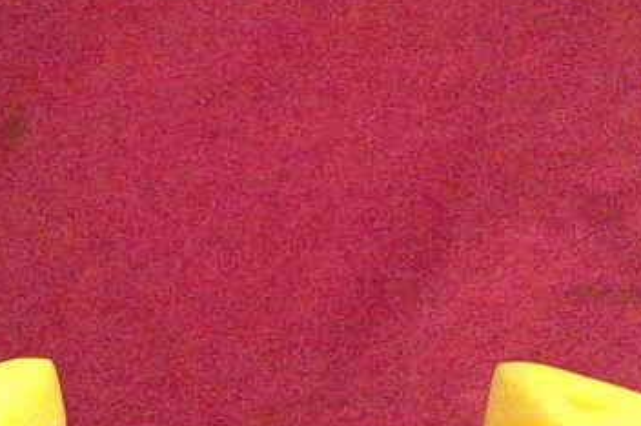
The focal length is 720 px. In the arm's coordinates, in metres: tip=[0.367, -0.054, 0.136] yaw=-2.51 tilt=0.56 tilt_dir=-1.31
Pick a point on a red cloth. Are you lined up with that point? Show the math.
Red cloth: at (277, 88)
Spot straight below the gripper: (187, 276)
Offset right in the picture ~ 0.027 m
Offset up in the picture ~ 0.057 m
Picture right, in the arm's axes = (cos(yaw), sin(yaw)) = (cos(-2.51), sin(-2.51)) = (-0.807, -0.590)
Picture up, in the arm's axes = (-sin(yaw), cos(yaw)) = (0.590, -0.807)
Move = offset right * picture right + offset up * picture up = 0.027 * (-0.807, -0.590) + 0.057 * (0.590, -0.807) = (0.012, -0.062) m
New position = tip + move = (0.367, -0.054) + (0.012, -0.062) = (0.379, -0.116) m
Distance to move = sqrt(0.012**2 + (-0.062)**2) = 0.063 m
Lined up (within 0.02 m)? 0.063 >= 0.02, so no
